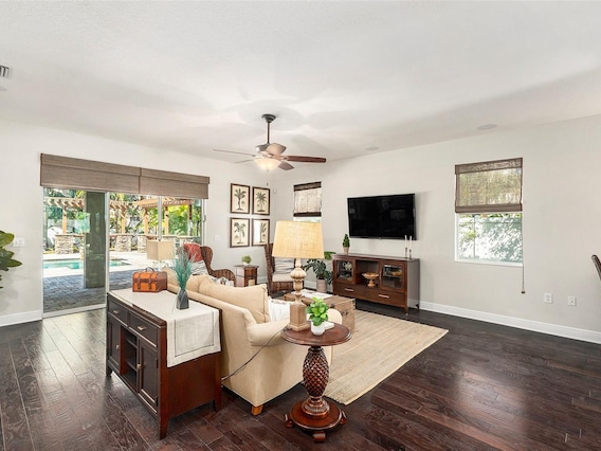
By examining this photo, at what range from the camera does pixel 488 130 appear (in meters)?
4.46

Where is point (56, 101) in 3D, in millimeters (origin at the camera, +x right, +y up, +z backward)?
(-2766, 1412, -3538)

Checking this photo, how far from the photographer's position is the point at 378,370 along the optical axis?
9.99 feet

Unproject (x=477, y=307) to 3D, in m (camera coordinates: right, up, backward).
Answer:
(2.71, -1.25, -4.71)

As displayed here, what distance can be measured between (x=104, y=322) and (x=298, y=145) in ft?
13.2

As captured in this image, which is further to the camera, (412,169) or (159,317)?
(412,169)

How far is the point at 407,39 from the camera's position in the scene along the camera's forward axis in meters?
2.33

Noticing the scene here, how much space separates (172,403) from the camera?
6.94 feet

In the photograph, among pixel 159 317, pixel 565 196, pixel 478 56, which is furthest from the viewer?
pixel 565 196

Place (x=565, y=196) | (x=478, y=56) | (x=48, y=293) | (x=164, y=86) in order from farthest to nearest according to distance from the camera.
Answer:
(x=48, y=293) > (x=565, y=196) > (x=164, y=86) > (x=478, y=56)

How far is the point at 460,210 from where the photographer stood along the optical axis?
485cm

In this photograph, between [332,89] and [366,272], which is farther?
[366,272]

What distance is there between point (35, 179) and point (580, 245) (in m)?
7.46

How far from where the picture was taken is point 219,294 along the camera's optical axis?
8.37 feet

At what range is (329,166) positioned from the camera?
6616 mm

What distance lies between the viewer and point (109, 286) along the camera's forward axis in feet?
17.4

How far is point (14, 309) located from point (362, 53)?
5467mm

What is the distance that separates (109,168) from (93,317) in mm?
2357

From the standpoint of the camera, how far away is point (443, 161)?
5049 millimetres

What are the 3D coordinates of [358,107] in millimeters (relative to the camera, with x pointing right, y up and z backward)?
(679, 1385, -3629)

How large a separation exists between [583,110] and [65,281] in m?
7.64

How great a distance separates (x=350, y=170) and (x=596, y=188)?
3680 mm

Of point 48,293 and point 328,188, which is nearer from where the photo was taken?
point 48,293
